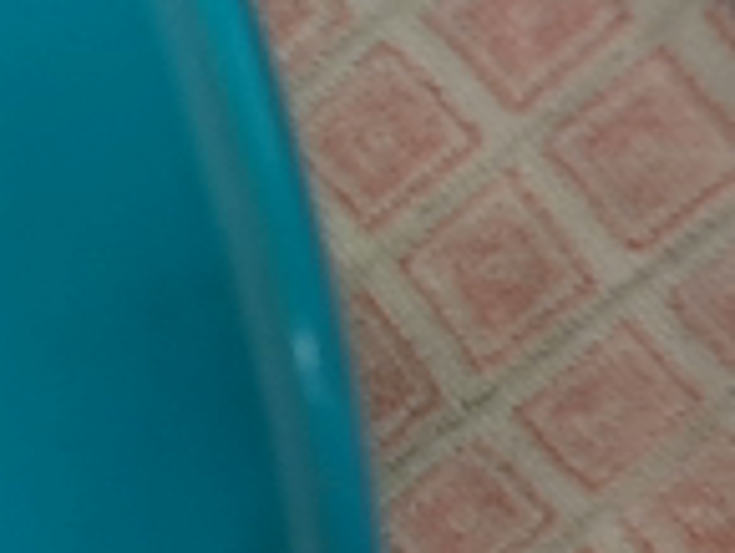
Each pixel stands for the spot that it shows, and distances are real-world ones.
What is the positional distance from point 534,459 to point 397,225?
0.033m

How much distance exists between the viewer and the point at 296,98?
17.7 cm

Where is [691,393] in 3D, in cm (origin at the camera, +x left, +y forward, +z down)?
(-3.8, 18.7, 1.4)

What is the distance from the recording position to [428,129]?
18.0 cm

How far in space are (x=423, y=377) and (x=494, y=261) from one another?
16mm

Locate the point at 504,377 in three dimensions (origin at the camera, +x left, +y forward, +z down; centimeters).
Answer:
(-1.6, 18.5, 1.2)

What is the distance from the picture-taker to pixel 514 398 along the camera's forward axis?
186mm

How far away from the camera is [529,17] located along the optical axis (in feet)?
0.575

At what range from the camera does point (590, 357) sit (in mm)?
184

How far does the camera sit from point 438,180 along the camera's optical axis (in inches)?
7.15

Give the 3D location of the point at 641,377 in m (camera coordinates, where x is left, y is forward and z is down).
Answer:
(-0.032, 0.185, 0.012)

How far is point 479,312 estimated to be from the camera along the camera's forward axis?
0.604 feet

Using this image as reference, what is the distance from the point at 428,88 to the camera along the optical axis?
0.586 feet

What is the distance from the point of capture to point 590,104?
6.99 inches
